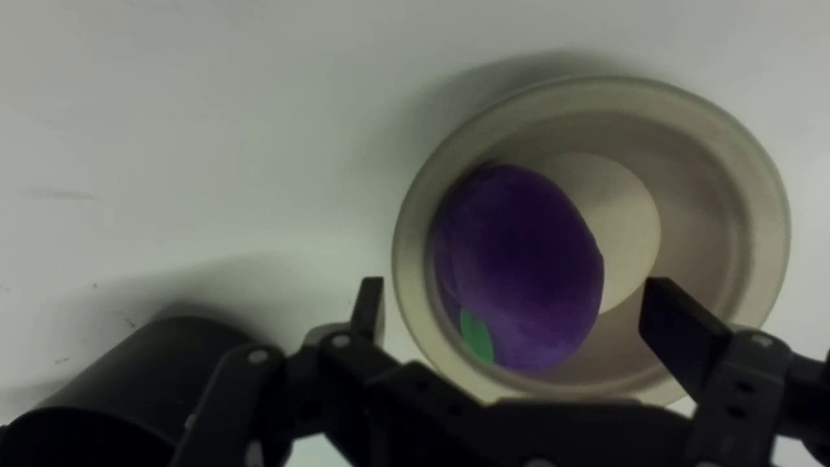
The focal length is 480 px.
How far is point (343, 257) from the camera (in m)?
0.24
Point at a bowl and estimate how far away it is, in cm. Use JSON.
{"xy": [626, 125], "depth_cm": 18.2}
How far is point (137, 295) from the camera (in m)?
0.27
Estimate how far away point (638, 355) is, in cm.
21.8
